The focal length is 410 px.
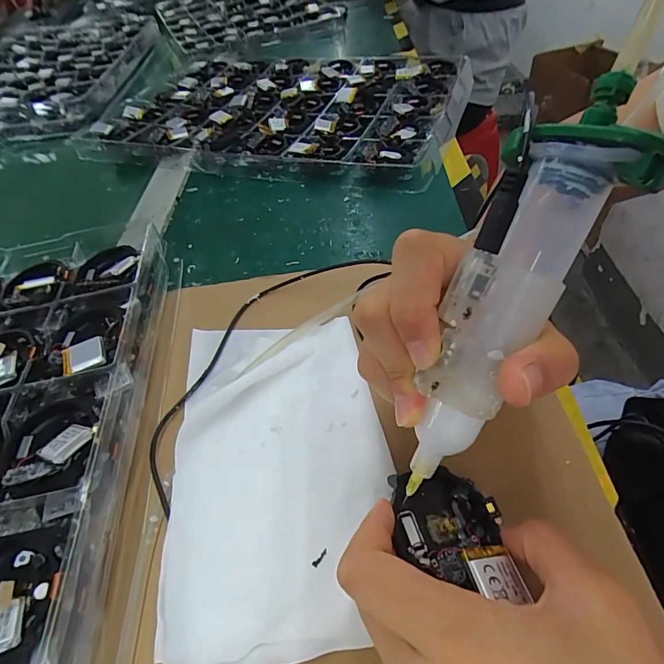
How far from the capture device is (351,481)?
21.0 centimetres

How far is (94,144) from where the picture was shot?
493 millimetres

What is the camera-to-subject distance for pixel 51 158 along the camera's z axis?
2.079 feet

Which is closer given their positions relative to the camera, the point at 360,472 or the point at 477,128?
the point at 360,472

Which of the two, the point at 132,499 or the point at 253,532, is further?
the point at 132,499

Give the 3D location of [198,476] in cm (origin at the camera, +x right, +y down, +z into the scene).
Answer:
(-7.2, 7.8, 21.8)

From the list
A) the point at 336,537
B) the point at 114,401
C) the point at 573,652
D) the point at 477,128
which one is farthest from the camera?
the point at 477,128

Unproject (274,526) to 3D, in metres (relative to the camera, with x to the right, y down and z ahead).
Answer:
(-0.029, 0.098, 0.204)

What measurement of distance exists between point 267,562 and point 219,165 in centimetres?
39.4

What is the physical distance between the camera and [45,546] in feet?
0.617

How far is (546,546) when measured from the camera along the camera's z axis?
15.4 centimetres

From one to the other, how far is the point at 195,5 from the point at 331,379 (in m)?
1.060

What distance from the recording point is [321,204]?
1.280 feet

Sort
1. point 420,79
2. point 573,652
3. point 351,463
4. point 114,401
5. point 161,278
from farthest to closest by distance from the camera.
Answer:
point 420,79 > point 161,278 > point 114,401 > point 351,463 > point 573,652

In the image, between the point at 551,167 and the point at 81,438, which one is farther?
the point at 81,438

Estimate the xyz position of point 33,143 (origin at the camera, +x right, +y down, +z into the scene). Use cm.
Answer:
(-44.7, -28.2, 60.7)

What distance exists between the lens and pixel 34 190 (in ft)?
2.246

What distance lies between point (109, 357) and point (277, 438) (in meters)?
0.117

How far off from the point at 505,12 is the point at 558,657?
113.4 centimetres

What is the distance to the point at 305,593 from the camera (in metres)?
0.180

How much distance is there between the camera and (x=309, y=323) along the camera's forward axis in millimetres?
280

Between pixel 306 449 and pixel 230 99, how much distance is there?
19.79 inches

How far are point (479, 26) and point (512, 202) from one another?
1.019 meters
